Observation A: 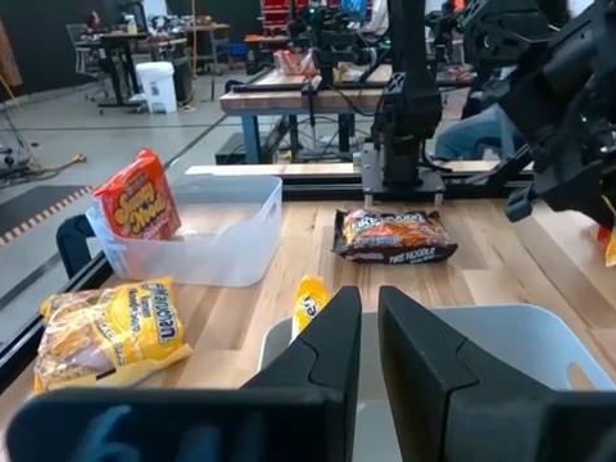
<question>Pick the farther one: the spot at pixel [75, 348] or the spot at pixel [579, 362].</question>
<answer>For the spot at pixel [75, 348] versus the spot at pixel [579, 362], the deeper object is the spot at pixel [75, 348].</answer>
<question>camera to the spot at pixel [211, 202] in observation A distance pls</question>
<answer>The camera is separated from the spot at pixel [211, 202] in observation A by 660 millimeters.</answer>
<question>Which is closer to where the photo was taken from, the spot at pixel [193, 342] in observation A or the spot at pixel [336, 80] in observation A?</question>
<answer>Of the spot at pixel [193, 342] in observation A and the spot at pixel [336, 80] in observation A, the camera is closer to the spot at pixel [193, 342] in observation A.</answer>
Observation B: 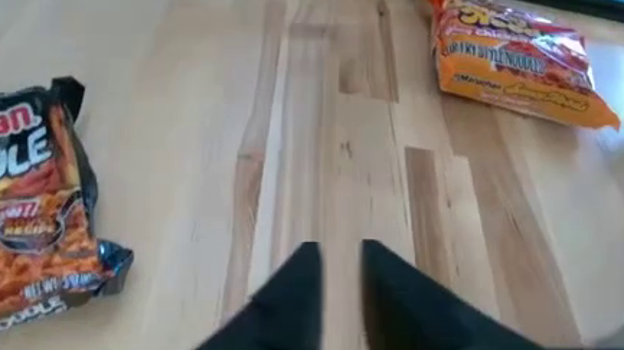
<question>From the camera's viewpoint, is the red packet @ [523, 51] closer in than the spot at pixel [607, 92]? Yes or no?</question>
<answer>Yes.</answer>
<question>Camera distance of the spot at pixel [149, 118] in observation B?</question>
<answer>The camera depth at the spot at pixel [149, 118] in observation B is 275 millimeters.</answer>
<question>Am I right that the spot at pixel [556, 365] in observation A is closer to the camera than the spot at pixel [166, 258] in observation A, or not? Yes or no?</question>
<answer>Yes.</answer>
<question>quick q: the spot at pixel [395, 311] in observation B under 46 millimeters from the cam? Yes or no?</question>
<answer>No.</answer>
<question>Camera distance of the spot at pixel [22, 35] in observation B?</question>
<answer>The camera depth at the spot at pixel [22, 35] in observation B is 295 millimeters.</answer>
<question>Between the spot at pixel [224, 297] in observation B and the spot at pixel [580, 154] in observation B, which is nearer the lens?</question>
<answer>Between the spot at pixel [224, 297] in observation B and the spot at pixel [580, 154] in observation B, the nearer to the camera turns out to be the spot at pixel [224, 297] in observation B.</answer>
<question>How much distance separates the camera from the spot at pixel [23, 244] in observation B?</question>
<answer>The z-distance from the camera to the spot at pixel [23, 244] in observation B is 182 millimeters.</answer>
